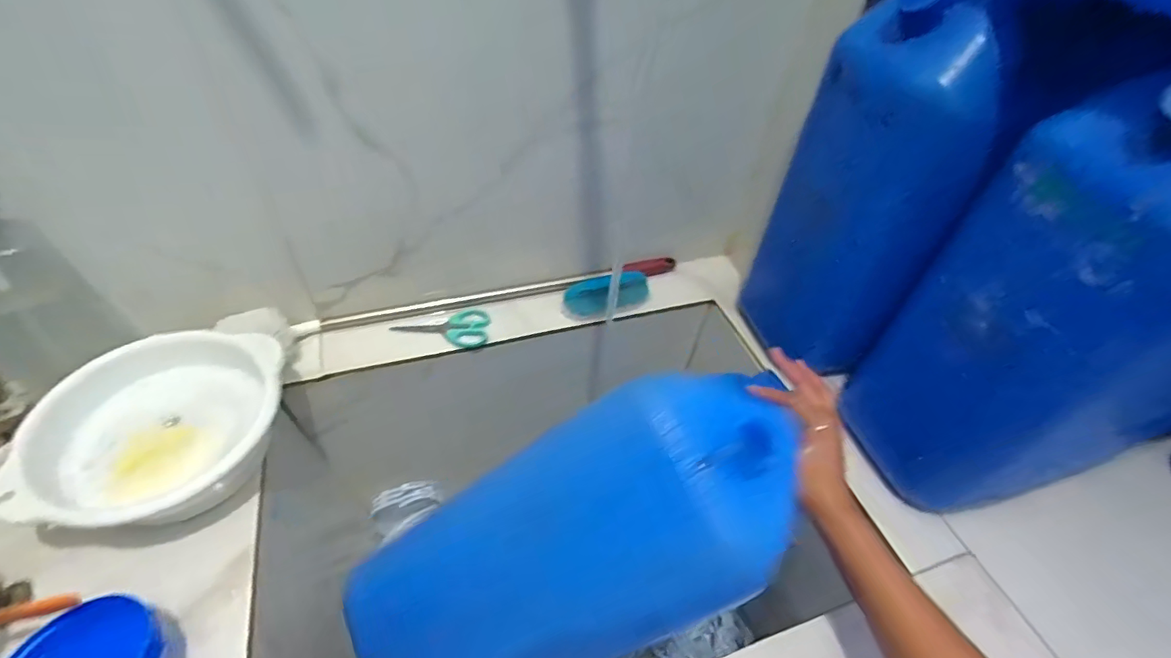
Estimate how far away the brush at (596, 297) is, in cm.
70.8
